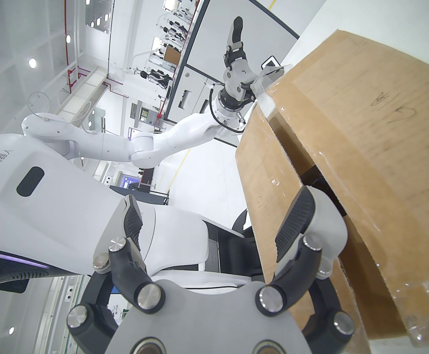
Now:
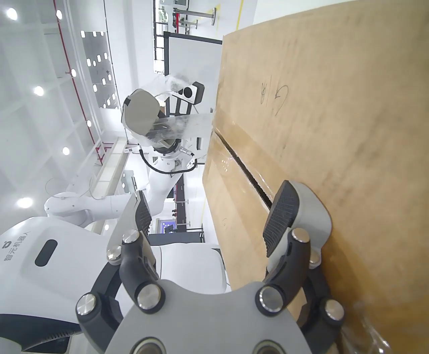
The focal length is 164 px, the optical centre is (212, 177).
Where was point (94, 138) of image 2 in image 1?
[69, 58]
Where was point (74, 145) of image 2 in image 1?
[44, 59]
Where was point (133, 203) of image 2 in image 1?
moved
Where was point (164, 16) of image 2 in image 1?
out of view
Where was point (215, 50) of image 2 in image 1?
[259, 18]
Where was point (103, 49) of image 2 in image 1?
out of view
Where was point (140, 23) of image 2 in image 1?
out of view
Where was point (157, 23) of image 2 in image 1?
out of view
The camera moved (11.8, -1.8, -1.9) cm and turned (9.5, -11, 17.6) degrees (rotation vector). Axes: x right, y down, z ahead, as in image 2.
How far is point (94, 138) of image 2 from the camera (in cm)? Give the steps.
In image 1: (69, 58)
Lens distortion: too large to triangulate
Depth ≈ 534.6 cm
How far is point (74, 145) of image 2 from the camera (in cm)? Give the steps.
In image 1: (44, 59)
Lens distortion: too large to triangulate
Depth ≈ 448.4 cm
